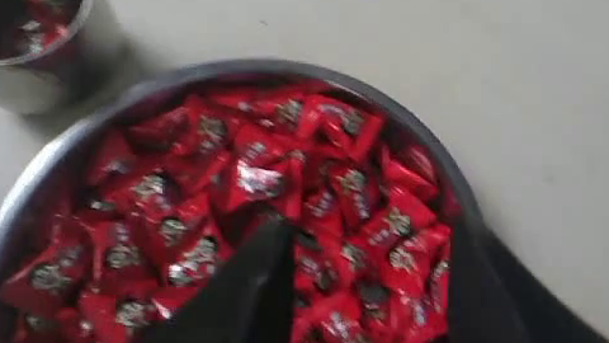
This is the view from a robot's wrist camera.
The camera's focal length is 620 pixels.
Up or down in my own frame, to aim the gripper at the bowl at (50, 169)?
For pointing at the bowl at (50, 169), the required vertical shift in the end effector's frame is down.

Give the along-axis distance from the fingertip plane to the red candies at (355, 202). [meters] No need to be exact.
To be level with the red candies at (355, 202), the gripper must still advance 0.18 meters.

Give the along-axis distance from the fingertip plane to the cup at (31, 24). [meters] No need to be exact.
To be level with the cup at (31, 24), the gripper must still advance 0.20 meters.

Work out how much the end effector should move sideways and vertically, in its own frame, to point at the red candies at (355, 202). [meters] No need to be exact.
Aligning the claw with the red candies at (355, 202) in the gripper's frame takes 0.01 meters to the left and 0.09 meters down.

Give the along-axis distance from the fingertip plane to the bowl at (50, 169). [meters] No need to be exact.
To be level with the bowl at (50, 169), the gripper must still advance 0.16 meters.

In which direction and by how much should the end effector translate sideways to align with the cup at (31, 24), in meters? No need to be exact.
In the left-right direction, the cup at (31, 24) is displaced from the claw by 0.17 meters to the left.

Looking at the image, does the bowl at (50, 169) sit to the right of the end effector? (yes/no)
no

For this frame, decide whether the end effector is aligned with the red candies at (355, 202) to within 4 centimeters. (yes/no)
no

